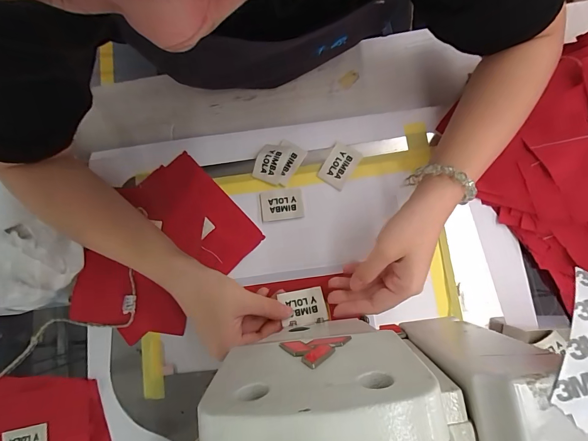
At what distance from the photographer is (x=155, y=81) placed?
453mm

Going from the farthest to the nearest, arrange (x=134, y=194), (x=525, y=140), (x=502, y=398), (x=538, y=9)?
(x=134, y=194) > (x=525, y=140) > (x=538, y=9) > (x=502, y=398)

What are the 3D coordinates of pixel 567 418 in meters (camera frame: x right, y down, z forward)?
(0.097, 0.070, 0.114)

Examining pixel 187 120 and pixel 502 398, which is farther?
pixel 187 120

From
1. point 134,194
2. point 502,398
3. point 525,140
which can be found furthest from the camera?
point 134,194

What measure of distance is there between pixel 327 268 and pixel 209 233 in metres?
0.146

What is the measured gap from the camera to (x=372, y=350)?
159 mm

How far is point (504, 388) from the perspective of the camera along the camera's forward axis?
120 millimetres

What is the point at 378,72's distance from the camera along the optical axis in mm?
418

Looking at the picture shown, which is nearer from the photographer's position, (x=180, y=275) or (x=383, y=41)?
(x=180, y=275)

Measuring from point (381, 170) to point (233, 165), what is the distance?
7.00 inches

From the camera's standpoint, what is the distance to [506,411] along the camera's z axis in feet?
0.390

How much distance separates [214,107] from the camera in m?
0.433

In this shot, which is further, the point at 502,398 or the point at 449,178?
the point at 449,178

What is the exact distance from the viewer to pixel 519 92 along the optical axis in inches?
11.50

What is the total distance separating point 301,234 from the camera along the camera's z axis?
1.230 feet

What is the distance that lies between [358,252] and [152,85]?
363 millimetres

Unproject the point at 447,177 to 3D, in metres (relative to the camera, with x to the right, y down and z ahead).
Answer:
(0.138, -0.039, 0.291)

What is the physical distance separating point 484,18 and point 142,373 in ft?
1.650

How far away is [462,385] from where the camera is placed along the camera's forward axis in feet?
0.430

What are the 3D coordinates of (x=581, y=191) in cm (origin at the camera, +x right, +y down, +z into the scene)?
(28.4, -2.9, 31.9)

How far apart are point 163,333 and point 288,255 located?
0.560 feet

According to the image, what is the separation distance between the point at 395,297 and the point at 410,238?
55mm
